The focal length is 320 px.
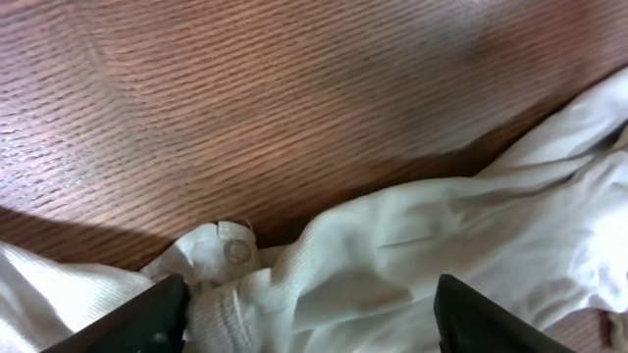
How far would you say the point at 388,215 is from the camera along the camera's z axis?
0.129 meters

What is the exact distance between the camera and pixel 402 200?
129 mm

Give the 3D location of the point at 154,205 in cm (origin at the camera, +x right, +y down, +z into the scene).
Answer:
(-5.5, 1.0, 10.9)

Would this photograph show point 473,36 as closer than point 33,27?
No

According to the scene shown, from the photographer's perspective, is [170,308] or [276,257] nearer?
[170,308]

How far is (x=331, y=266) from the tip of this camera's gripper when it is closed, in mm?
33

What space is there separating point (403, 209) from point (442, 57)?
6.3 cm

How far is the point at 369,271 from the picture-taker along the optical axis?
0.437 ft

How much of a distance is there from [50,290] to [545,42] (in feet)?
0.704

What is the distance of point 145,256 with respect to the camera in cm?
11.2

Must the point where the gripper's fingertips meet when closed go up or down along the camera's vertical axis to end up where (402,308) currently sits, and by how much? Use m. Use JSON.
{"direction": "down", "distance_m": 0.024}

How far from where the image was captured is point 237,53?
107 millimetres

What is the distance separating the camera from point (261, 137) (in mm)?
115

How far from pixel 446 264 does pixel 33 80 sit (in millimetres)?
164

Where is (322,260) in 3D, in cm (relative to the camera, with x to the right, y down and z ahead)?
(0.3, 3.2, 12.4)

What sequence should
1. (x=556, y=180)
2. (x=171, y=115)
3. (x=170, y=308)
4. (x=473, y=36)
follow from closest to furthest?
1. (x=170, y=308)
2. (x=171, y=115)
3. (x=473, y=36)
4. (x=556, y=180)

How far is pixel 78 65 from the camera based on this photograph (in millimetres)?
95

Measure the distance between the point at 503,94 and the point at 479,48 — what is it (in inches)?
0.94

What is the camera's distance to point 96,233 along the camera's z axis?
0.348ft

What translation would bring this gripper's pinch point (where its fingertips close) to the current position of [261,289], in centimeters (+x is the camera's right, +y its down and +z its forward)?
(-1.8, 0.6, 1.7)

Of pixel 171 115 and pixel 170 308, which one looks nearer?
pixel 170 308

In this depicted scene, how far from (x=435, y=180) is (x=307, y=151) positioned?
0.056 metres

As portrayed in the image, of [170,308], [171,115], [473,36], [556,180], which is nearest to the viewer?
[170,308]

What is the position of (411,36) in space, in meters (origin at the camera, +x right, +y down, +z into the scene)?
(0.037, -0.054, 0.122)

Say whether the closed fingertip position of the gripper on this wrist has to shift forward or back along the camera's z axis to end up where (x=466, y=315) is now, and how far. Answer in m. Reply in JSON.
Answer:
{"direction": "back", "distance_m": 0.018}

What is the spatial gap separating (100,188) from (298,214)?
0.223ft

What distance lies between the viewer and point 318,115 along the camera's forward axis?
0.390ft
